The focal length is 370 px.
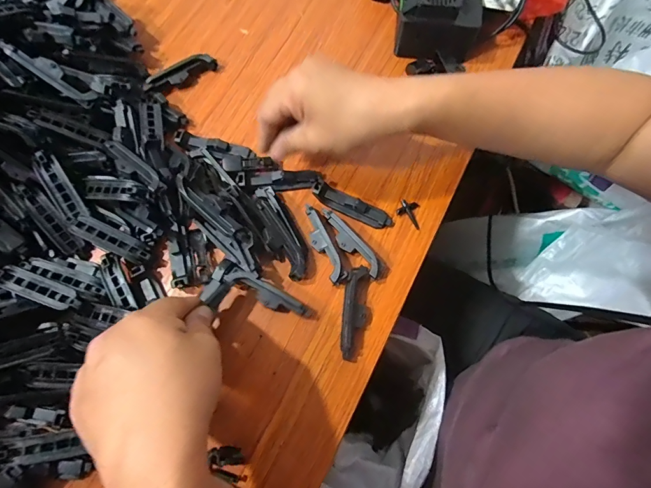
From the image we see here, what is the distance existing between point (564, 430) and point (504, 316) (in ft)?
1.020

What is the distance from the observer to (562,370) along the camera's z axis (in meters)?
0.230

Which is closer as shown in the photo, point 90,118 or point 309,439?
point 309,439

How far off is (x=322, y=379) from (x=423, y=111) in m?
0.213

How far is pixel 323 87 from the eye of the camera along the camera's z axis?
9.78 inches

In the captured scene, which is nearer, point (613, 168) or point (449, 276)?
point (613, 168)

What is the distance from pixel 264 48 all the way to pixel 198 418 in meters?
0.363

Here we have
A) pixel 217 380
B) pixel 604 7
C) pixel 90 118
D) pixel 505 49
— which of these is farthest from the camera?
pixel 604 7

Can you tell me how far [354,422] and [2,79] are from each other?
50.6cm

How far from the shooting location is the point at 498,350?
40.6 centimetres

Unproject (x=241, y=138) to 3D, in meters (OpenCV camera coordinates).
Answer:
(-0.082, -0.103, 0.360)

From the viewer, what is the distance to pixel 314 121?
25.8 centimetres

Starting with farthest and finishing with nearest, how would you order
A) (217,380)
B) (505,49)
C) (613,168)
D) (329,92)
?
(505,49), (613,168), (329,92), (217,380)

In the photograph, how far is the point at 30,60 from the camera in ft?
0.987

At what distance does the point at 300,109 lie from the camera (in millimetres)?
258

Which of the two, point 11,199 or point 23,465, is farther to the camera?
point 11,199

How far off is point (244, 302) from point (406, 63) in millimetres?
297

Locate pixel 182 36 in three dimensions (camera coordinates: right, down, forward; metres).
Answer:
(-0.156, -0.226, 0.401)

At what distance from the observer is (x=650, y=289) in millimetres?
527

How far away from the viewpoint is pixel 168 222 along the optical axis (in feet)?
1.069

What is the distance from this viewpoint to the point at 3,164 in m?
0.300

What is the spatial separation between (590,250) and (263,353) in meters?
0.548

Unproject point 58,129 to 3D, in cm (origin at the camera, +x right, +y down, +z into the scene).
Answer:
(-22.9, -9.8, 31.5)
